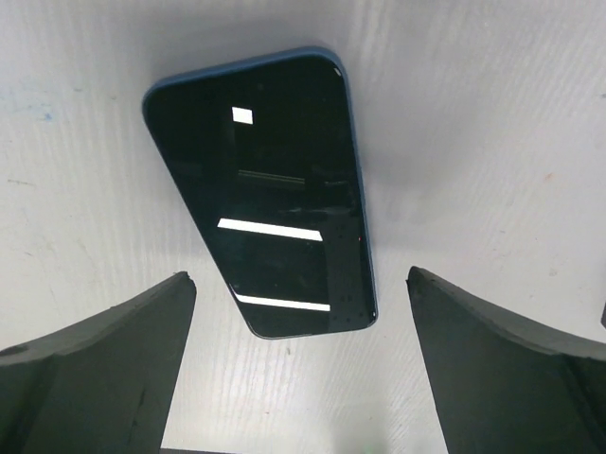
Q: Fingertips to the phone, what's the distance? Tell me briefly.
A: 0.038 metres from the fingertips.
